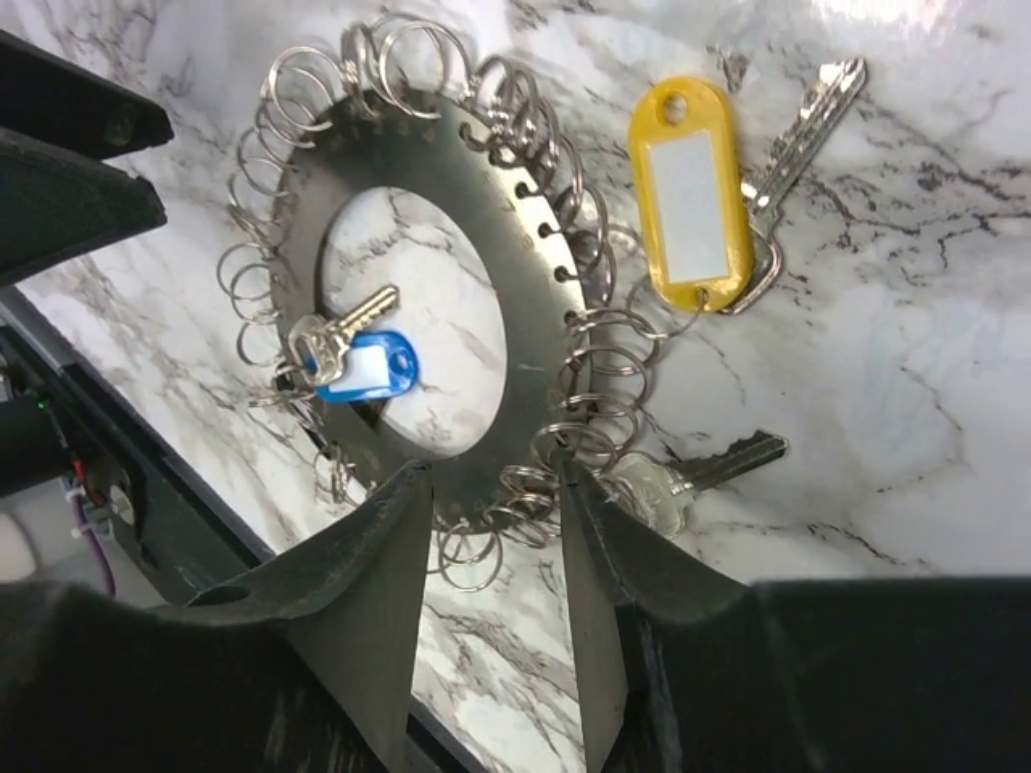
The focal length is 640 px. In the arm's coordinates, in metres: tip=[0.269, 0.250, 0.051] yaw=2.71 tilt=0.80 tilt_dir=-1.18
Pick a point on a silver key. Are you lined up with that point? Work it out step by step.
Silver key: at (656, 490)
Where the gripper would land if it went straight down: (565, 429)
Error right in the picture ≈ 0.024 m
Error up in the picture ≈ -0.014 m
Picture right, in the arm's axes = (cos(yaw), sin(yaw)) = (cos(2.71), sin(2.71)) = (-0.908, 0.418)
Picture up, in the arm's axes = (-sin(yaw), cos(yaw)) = (-0.418, -0.908)
Move = error right × picture right + error up × picture up = 0.024 × (-0.908, 0.418) + (-0.014) × (-0.418, -0.908) = (-0.016, 0.023) m
Target = tip + move = (0.269, 0.250) + (-0.016, 0.023) = (0.253, 0.273) m
Distance to move = √((-0.016)² + 0.023²) = 0.028 m
Lined up (within 0.02 m)? 0.028 ≥ 0.02, so no
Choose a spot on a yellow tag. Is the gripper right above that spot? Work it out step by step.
Yellow tag: at (696, 234)
Where the gripper would land if it went straight down: (565, 429)
Error right in the picture ≈ 0.033 m
Error up in the picture ≈ 0.054 m
Picture right, in the arm's axes = (cos(yaw), sin(yaw)) = (cos(2.71), sin(2.71)) = (-0.908, 0.418)
Picture up, in the arm's axes = (-sin(yaw), cos(yaw)) = (-0.418, -0.908)
Move = error right × picture right + error up × picture up = 0.033 × (-0.908, 0.418) + 0.054 × (-0.418, -0.908) = (-0.053, -0.035) m
Target = tip + move = (0.269, 0.250) + (-0.053, -0.035) = (0.216, 0.215) m
Distance to move = √((-0.053)² + (-0.035)²) = 0.064 m
Lined up (within 0.02 m)? 0.064 ≥ 0.02, so no
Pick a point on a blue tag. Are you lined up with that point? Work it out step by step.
Blue tag: at (380, 361)
Where the gripper would land if it went straight down: (565, 429)
Error right in the picture ≈ -0.076 m
Error up in the picture ≈ 0.005 m
Picture right, in the arm's axes = (cos(yaw), sin(yaw)) = (cos(2.71), sin(2.71)) = (-0.908, 0.418)
Picture up, in the arm's axes = (-sin(yaw), cos(yaw)) = (-0.418, -0.908)
Move = error right × picture right + error up × picture up = -0.076 × (-0.908, 0.418) + 0.005 × (-0.418, -0.908) = (0.067, -0.036) m
Target = tip + move = (0.269, 0.250) + (0.067, -0.036) = (0.336, 0.214) m
Distance to move = √(0.067² + (-0.036)²) = 0.076 m
Lined up (within 0.02 m)? 0.076 ≥ 0.02, so no
